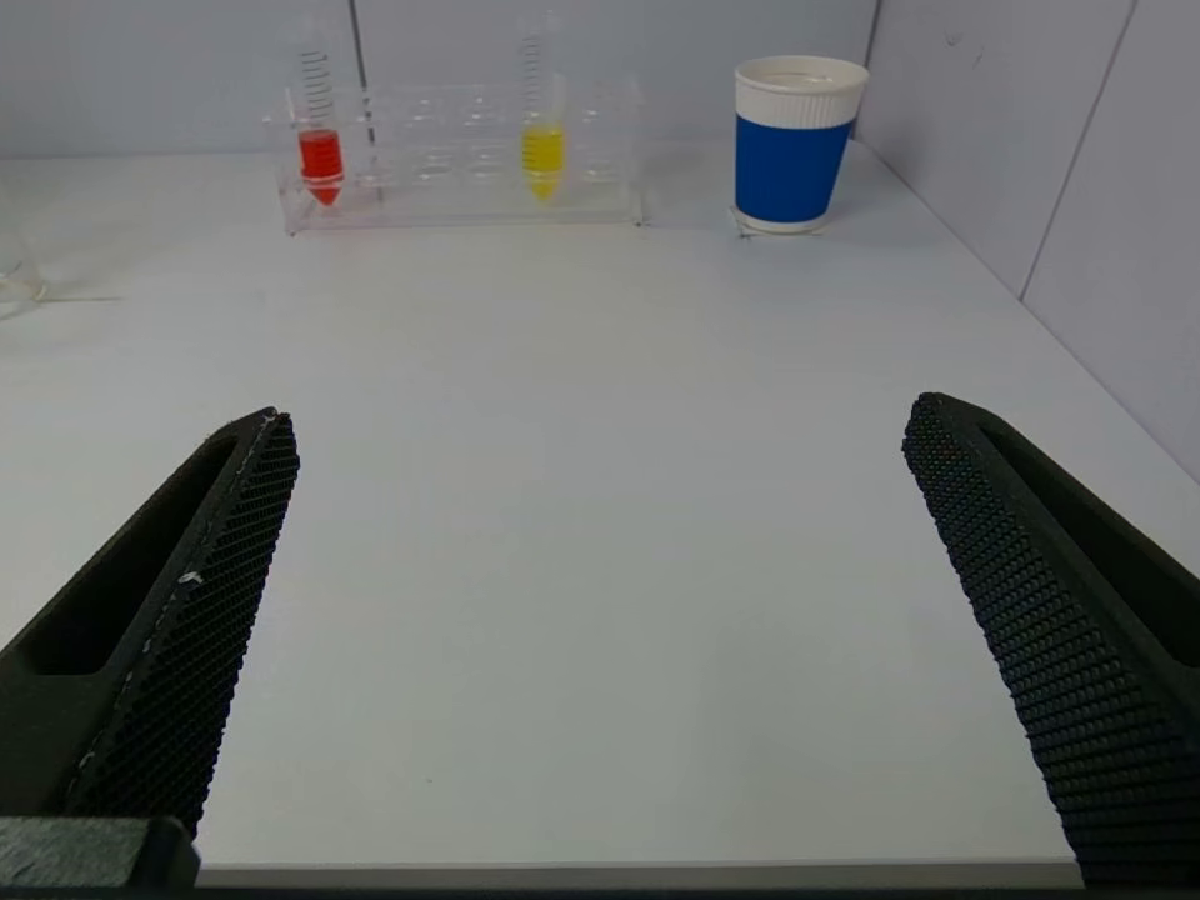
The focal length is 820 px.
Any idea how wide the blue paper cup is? 6.3 centimetres.
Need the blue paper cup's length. 11.1 centimetres.
